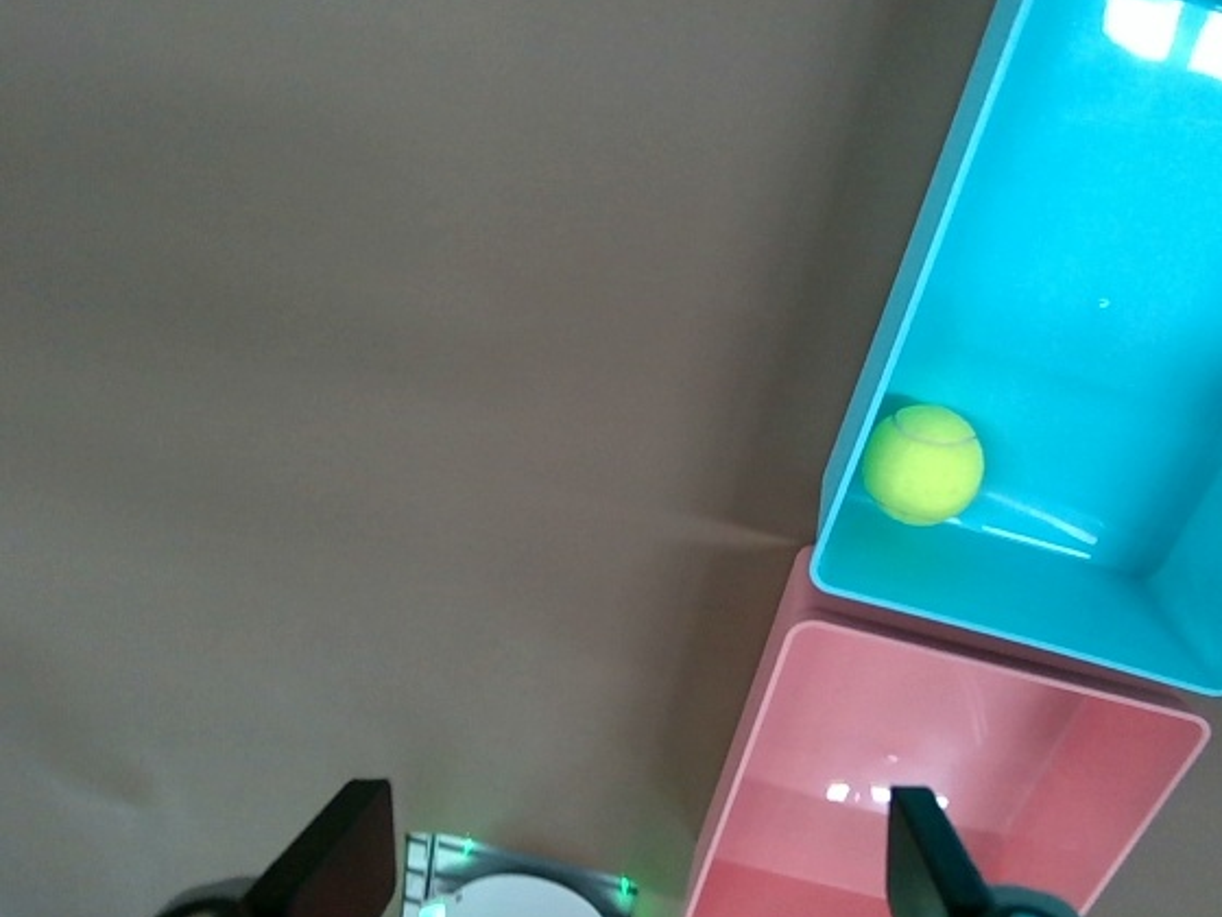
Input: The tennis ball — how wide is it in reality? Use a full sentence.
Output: The tennis ball measures 64 millimeters across.
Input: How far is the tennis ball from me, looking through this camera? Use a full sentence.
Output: The distance between the lens and the tennis ball is 451 millimeters.
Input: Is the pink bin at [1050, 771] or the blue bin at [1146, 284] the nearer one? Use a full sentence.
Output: Of the pink bin at [1050, 771] and the blue bin at [1146, 284], the lower depth value goes to the blue bin.
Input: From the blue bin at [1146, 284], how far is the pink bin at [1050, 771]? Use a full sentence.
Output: Between the blue bin at [1146, 284] and the pink bin at [1050, 771], the distance is 337 millimeters.
